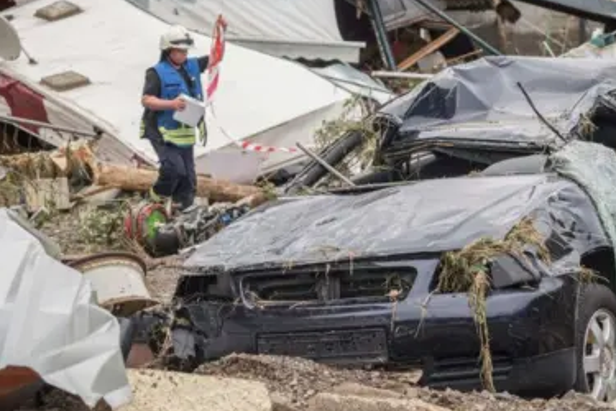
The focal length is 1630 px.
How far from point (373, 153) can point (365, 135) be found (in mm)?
207

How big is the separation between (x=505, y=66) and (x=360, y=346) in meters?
3.08

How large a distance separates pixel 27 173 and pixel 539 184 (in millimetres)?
8308

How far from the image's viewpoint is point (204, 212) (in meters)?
12.1

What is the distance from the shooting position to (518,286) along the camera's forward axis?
6.68m

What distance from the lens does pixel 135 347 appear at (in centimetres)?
760

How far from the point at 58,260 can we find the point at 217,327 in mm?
1994

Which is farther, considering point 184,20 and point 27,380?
point 184,20

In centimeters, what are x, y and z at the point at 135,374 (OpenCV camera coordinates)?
(-62, 61, 587)

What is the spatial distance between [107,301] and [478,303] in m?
1.82

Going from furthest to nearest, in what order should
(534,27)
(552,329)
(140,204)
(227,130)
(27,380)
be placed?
(534,27) > (227,130) > (140,204) > (552,329) > (27,380)

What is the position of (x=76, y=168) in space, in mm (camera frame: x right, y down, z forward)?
(-2152, -343, 15144)

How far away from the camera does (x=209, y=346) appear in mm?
7127

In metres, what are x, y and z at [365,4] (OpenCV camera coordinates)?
(0.76, -2.67, 21.67)

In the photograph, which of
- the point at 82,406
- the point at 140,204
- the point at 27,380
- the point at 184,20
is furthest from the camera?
the point at 184,20

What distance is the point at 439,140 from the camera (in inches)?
336

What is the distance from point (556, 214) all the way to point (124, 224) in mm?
5711

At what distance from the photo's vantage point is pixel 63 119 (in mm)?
16853

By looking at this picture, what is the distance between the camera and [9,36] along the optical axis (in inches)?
675

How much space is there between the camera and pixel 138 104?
16.9 m

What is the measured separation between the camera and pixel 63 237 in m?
13.1

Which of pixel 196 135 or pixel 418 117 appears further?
pixel 196 135

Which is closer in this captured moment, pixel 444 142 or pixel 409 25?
pixel 444 142
